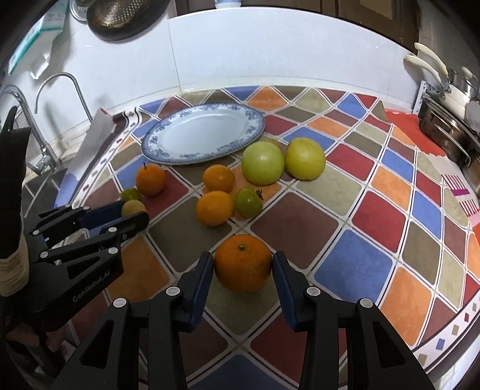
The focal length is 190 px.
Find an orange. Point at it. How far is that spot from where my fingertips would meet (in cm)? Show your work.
Where the fingertips would meet: pixel (244, 257), depth ≈ 12.9 cm
Orange: pixel (242, 260), depth ≈ 10.8 cm
Ahead = object depth - fingertip depth = 10.8 - 12.9 = -2.1 cm
Right of the fingertips ≈ -0.1 cm
Down from the fingertips ≈ -0.4 cm
Distance = sqrt(ahead^2 + right^2 + down^2) = sqrt((-2.1)^2 + (-0.1)^2 + (-0.4)^2) = 2.1 cm
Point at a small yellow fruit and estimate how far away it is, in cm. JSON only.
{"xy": [134, 206], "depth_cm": 15.8}
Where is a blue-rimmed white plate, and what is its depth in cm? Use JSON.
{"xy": [200, 133], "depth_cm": 29.9}
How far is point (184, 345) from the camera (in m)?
0.11
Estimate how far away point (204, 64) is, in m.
0.33
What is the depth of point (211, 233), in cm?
17.8
